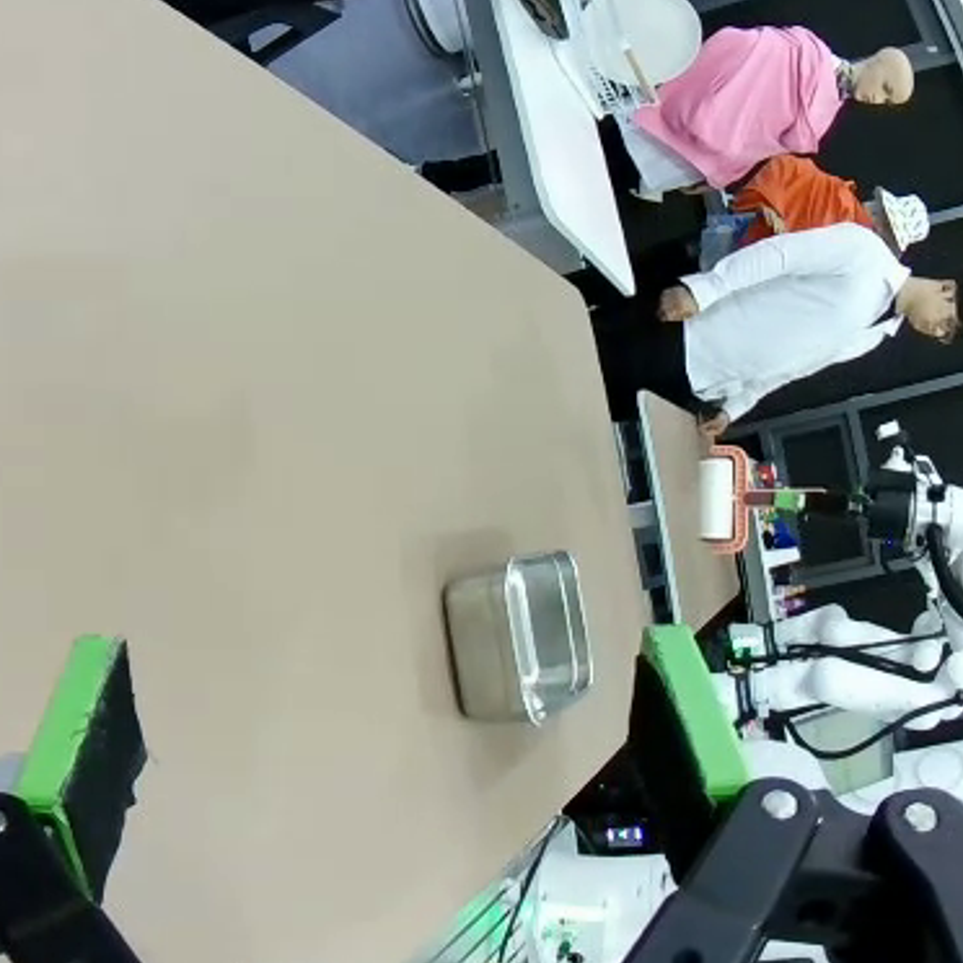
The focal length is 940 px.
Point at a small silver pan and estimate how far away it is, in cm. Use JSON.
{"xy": [519, 640], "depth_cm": 64.2}
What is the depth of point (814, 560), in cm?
443.5
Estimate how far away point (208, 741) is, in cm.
42.0
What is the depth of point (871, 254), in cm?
218.3
